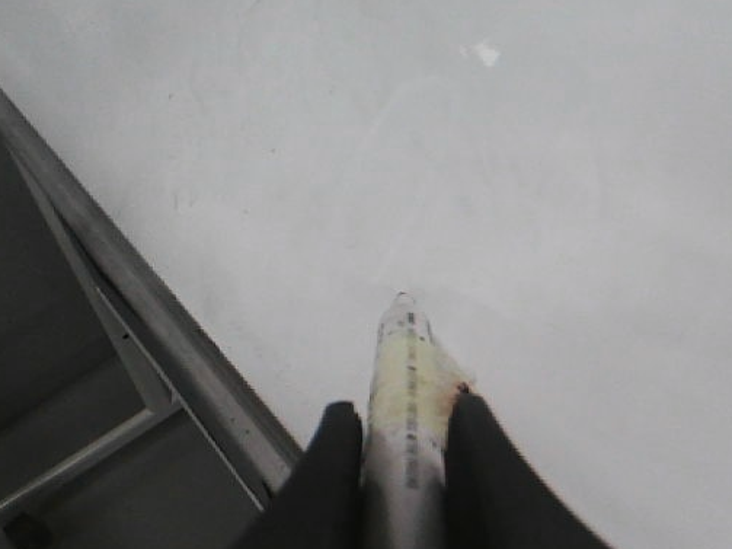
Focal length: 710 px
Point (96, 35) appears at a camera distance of 357 mm.
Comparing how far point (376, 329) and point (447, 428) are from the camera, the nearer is point (447, 428).
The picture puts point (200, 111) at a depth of 301 mm.
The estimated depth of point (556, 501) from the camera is 81 mm.
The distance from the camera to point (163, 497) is 1240 mm.
